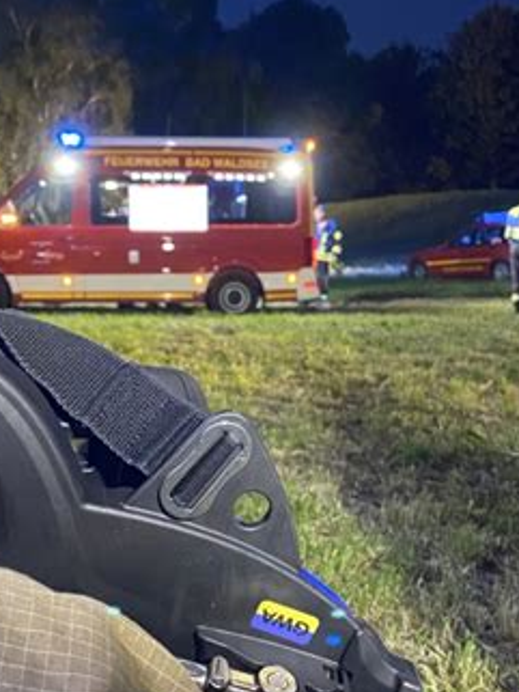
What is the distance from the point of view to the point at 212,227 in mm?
21387

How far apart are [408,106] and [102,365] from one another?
217 feet

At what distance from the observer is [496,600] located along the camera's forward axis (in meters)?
3.64

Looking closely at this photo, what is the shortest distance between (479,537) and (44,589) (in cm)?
301

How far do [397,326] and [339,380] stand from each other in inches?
210

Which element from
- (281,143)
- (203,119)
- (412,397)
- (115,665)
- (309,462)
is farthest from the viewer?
(203,119)

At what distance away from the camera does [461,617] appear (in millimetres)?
3497

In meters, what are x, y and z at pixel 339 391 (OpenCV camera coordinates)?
(0.47, 0.27, 7.87)

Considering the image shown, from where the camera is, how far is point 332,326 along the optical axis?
547 inches

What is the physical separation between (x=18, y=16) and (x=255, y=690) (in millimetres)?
44590

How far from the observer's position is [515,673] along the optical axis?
3137mm

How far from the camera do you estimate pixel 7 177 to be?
137 ft

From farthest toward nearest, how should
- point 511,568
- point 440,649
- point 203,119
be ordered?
point 203,119, point 511,568, point 440,649

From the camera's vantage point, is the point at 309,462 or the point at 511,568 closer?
the point at 511,568

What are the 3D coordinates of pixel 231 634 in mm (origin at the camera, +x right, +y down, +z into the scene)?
(-35, 366, 1658)

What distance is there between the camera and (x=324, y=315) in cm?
1716

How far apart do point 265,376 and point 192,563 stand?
712cm

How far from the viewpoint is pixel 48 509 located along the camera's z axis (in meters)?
1.54

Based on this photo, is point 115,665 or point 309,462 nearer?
point 115,665

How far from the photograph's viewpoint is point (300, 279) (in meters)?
21.5

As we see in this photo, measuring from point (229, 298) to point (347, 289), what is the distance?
893 centimetres

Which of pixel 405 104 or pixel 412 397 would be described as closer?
pixel 412 397

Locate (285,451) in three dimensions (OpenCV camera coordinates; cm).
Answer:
(11, 46, 574)
